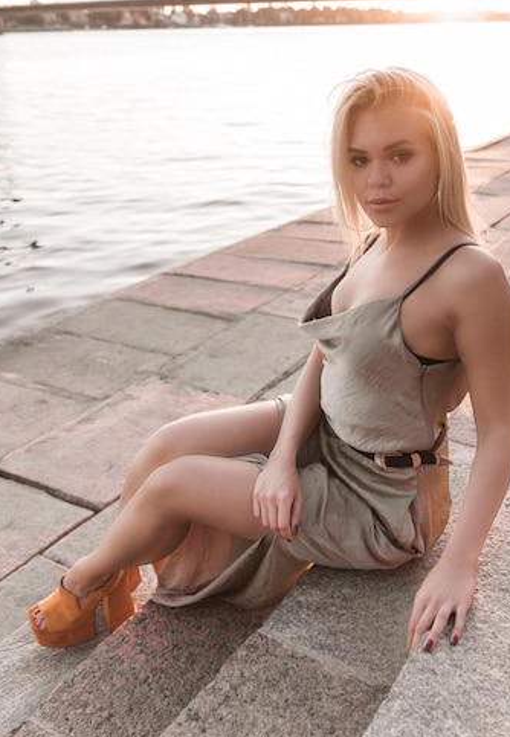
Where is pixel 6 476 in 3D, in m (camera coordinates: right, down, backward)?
(-0.82, 0.36, -2.56)

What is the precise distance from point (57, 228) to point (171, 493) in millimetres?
7636

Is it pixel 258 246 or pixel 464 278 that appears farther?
pixel 258 246

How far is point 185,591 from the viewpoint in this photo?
1.63m

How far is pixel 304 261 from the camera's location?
4.88 metres

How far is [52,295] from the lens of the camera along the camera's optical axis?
6272mm

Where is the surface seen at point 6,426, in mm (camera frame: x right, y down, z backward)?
(-945, 221, -2964)

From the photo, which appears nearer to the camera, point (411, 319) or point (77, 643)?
point (411, 319)

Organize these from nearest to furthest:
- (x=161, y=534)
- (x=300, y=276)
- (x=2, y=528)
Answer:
(x=161, y=534), (x=2, y=528), (x=300, y=276)

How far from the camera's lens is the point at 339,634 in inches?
54.2

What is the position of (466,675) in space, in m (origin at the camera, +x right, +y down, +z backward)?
(0.31, 0.45, -1.14)

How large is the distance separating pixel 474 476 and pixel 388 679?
37 cm

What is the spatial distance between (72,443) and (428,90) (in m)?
1.82

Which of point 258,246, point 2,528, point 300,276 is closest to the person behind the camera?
point 2,528

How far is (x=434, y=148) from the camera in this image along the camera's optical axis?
134 centimetres

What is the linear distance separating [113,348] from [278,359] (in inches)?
33.8

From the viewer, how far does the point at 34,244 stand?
7.97m

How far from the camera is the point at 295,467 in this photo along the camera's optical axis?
1.52m

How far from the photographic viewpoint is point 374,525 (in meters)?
1.46

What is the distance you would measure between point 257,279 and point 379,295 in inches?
125

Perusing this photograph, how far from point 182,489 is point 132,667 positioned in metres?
0.36

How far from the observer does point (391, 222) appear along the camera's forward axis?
4.59 feet

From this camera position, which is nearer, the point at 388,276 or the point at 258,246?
the point at 388,276
